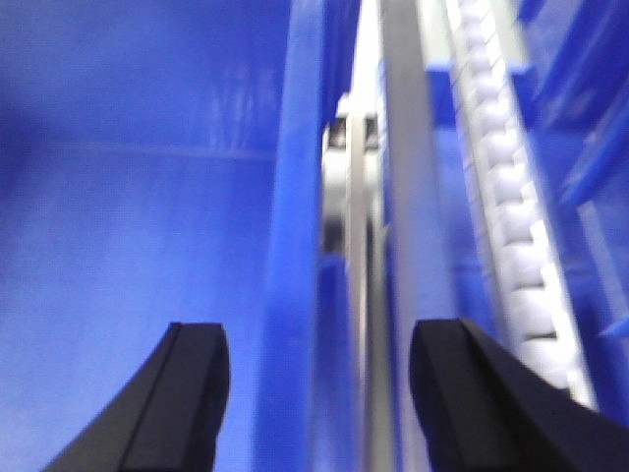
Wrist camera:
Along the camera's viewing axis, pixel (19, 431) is 0.278 m out.
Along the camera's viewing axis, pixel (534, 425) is 0.071 m out.
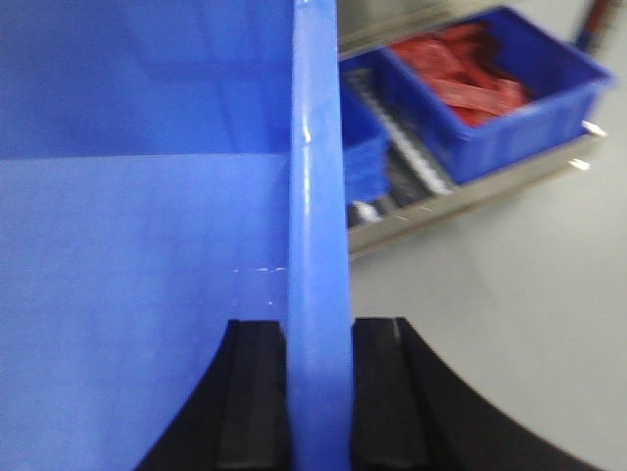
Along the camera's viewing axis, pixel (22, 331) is 0.286 m out.
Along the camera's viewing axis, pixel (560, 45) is 1.126 m out.
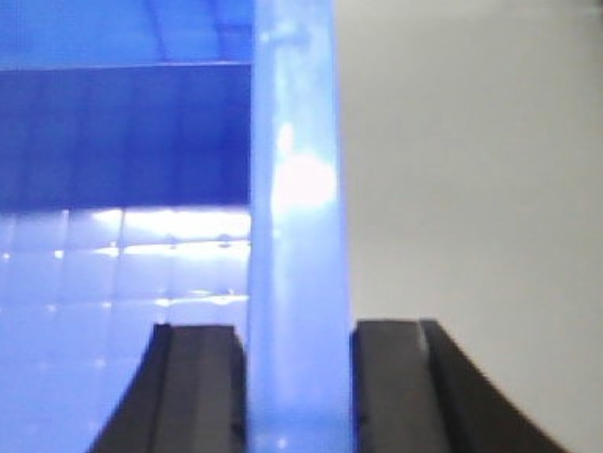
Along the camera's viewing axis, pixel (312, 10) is 0.145 m out.
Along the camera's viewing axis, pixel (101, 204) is 0.299 m out.
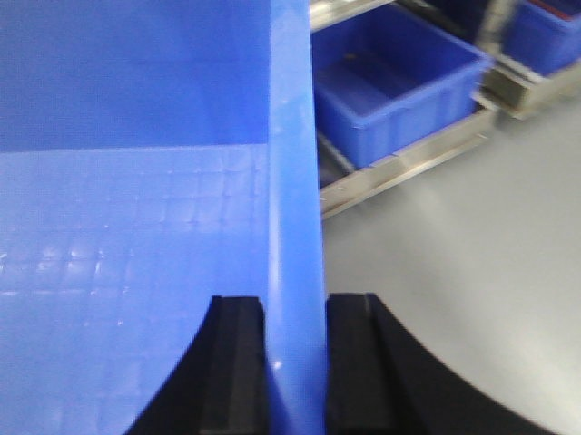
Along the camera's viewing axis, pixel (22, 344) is 0.280 m out.
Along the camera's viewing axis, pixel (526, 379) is 1.013 m out.
